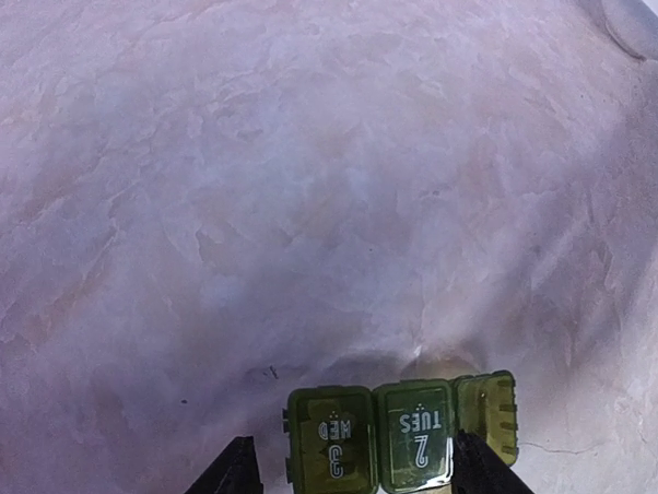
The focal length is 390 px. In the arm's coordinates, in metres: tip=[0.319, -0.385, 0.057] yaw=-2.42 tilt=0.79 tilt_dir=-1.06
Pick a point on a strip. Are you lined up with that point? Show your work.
Strip: at (373, 437)
Spot straight below the gripper: (340, 441)
Gap right in the image ≈ 0.011 m
Gap up in the image ≈ 0.001 m
Image right, in the arm's axes = (cos(yaw), sin(yaw)) = (cos(-2.42), sin(-2.42)) = (-0.751, -0.661)
Image up, in the arm's axes = (-sin(yaw), cos(yaw)) = (0.661, -0.751)
Move = gap right · image right + gap up · image up = 0.011 · (-0.751, -0.661) + 0.001 · (0.661, -0.751) = (-0.008, -0.008) m
New position = tip + move = (0.319, -0.385) + (-0.008, -0.008) = (0.311, -0.393) m
Length of the move = √((-0.008)² + (-0.008)²) = 0.011 m
Lined up (within 0.02 m)? 0.011 < 0.02, so yes
